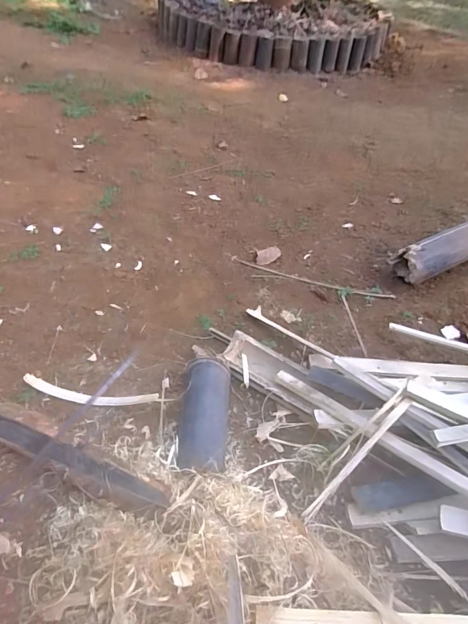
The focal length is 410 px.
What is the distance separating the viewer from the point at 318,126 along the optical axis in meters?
1.935

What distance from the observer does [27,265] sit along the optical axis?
3.413 ft

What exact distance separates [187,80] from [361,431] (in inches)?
83.12

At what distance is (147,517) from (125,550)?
2.08 inches

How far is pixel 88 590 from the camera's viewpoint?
549 mm

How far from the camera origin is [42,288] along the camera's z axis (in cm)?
99.0

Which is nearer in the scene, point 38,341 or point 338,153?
point 38,341

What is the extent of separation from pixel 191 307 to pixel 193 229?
0.342 meters

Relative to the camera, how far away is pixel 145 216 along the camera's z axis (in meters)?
1.279

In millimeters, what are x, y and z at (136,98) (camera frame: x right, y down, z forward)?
(-412, -892, 1792)

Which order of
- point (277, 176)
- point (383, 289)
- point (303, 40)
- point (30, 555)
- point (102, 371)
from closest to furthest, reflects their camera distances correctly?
point (30, 555) < point (102, 371) < point (383, 289) < point (277, 176) < point (303, 40)

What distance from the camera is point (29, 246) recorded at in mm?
1096

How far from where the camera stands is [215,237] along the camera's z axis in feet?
4.110

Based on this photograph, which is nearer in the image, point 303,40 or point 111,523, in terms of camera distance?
point 111,523

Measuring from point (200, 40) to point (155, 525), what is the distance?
8.308ft

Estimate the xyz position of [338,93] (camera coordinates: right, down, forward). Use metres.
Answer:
(0.545, -1.138, 2.273)

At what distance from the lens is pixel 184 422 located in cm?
72.4

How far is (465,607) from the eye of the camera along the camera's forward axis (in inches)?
23.17

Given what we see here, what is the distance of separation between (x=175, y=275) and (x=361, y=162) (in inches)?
41.59

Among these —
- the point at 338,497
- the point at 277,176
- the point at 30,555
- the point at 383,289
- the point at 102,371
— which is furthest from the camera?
the point at 277,176

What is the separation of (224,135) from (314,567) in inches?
63.16

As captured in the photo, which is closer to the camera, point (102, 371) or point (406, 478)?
point (406, 478)

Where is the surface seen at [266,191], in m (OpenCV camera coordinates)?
(0.114, -0.422, 1.503)
